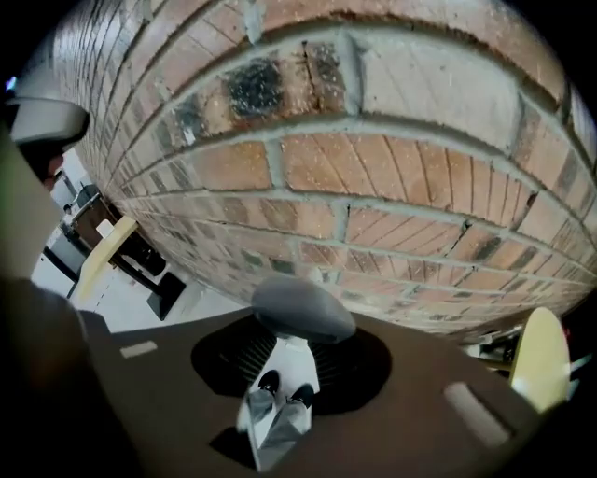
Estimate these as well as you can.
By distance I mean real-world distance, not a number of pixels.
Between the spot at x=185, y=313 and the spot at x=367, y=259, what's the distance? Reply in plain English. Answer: The spot at x=185, y=313 and the spot at x=367, y=259 sit about 1.362 m from each other.
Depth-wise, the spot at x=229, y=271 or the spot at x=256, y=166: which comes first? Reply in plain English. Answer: For the spot at x=229, y=271 versus the spot at x=256, y=166, closer to the camera is the spot at x=256, y=166.
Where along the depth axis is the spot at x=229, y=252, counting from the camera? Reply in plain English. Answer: The depth of the spot at x=229, y=252 is 0.294 m.
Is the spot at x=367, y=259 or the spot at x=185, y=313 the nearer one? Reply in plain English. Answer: For the spot at x=367, y=259 versus the spot at x=185, y=313, closer to the camera is the spot at x=367, y=259.
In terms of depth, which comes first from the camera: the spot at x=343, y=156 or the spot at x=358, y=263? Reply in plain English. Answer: Looking at the spot at x=343, y=156 and the spot at x=358, y=263, what sits nearer the lens is the spot at x=343, y=156.
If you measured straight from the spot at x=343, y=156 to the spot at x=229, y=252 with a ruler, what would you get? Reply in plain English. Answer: The spot at x=343, y=156 and the spot at x=229, y=252 are 0.291 m apart.
